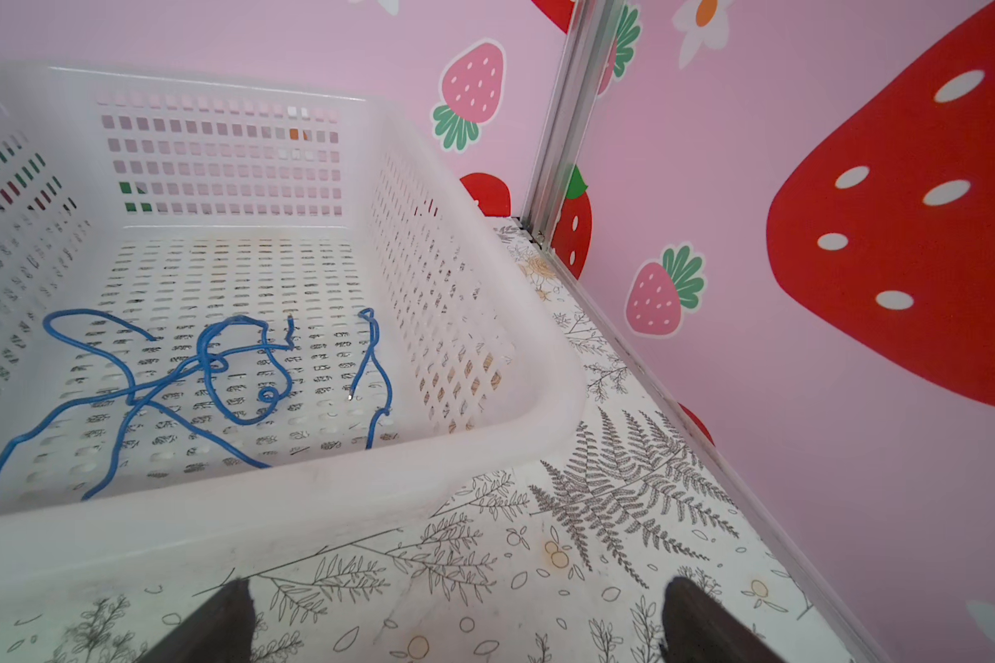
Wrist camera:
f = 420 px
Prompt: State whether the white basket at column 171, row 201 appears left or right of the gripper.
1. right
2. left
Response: 2.

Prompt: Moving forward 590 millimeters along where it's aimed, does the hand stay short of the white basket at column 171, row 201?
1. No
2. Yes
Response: 1.

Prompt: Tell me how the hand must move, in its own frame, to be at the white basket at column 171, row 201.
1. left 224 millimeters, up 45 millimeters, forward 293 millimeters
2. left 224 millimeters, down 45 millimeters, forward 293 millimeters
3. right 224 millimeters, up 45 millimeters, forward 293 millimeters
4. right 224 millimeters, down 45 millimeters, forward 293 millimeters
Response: 1.

